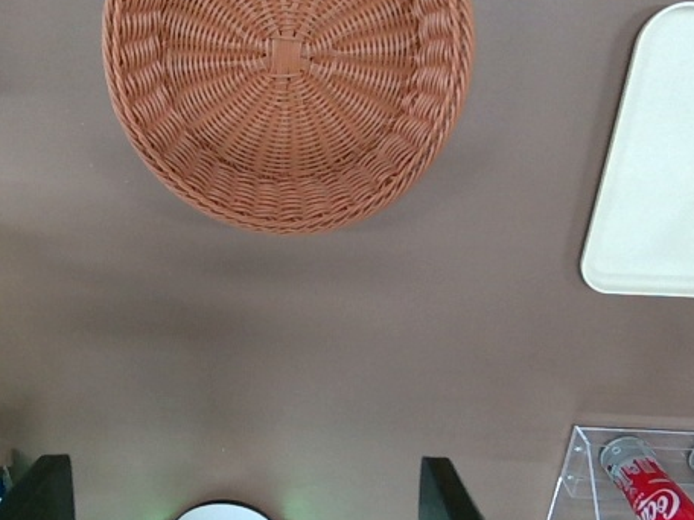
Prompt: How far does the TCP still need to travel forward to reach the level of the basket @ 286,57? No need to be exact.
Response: For the fingertips to be even with the basket @ 286,57, the arm must advance 38 centimeters.

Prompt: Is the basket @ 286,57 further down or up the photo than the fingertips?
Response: The basket @ 286,57 is further up in the photo.

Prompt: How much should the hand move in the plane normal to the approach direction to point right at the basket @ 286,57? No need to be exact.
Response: In gripper coordinates, pointing the fingers straight at the basket @ 286,57 calls for a shift of 1 centimeter right and 18 centimeters up.

